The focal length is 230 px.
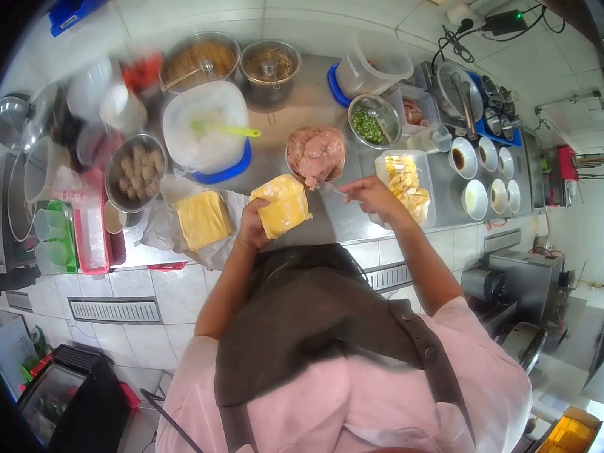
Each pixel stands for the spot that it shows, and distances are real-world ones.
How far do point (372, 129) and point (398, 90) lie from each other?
161 mm

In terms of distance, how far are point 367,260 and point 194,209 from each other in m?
1.384

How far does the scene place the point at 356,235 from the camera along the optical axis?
2.251ft

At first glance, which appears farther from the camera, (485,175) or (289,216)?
(485,175)

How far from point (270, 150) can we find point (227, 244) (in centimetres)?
27.3

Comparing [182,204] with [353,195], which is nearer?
[353,195]

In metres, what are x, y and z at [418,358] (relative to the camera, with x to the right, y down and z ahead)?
(0.103, 0.121, 0.167)

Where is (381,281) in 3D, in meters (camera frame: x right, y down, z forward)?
(0.610, 0.429, 1.678)

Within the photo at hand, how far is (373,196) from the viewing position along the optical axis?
1.445 ft

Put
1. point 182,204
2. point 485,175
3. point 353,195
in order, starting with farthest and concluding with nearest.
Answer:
point 485,175 > point 182,204 > point 353,195

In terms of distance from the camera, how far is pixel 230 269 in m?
0.459

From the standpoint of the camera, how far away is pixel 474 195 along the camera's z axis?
2.500ft

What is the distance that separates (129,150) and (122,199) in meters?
0.137

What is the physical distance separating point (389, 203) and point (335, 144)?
0.613ft

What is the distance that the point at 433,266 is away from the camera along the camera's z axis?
1.198ft

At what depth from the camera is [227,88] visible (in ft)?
1.241

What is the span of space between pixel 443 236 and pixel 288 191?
1845 mm

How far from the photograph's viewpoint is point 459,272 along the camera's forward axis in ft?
6.412

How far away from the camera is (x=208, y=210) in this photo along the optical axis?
547 millimetres

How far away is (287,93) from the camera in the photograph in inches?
26.16

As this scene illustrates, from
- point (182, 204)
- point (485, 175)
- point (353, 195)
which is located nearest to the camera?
point (353, 195)

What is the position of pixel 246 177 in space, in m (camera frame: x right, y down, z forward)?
(-0.147, -0.128, 0.590)

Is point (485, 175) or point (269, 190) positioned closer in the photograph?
point (269, 190)
